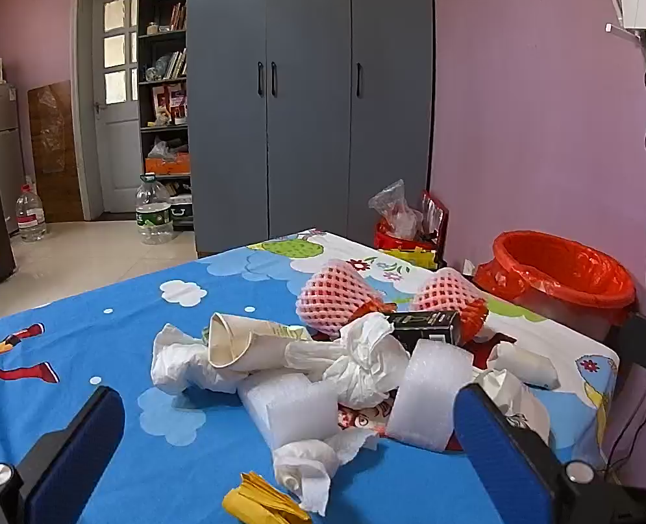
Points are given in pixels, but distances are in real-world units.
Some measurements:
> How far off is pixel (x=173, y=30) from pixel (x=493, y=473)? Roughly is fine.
2.8m
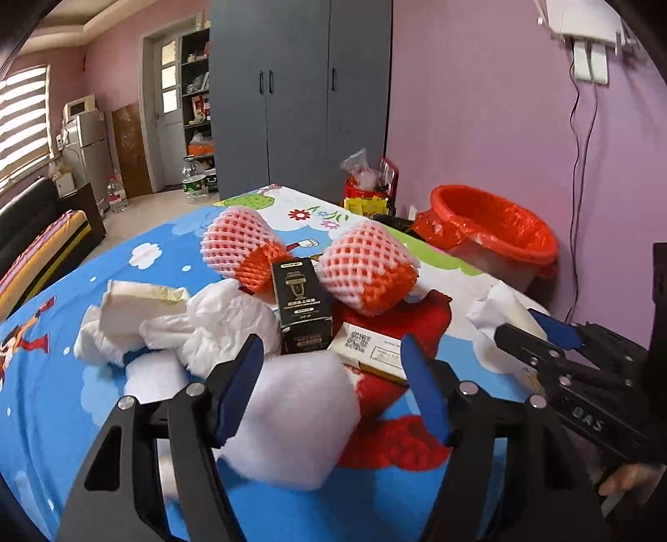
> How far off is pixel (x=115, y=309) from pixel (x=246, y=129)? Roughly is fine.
1.7m
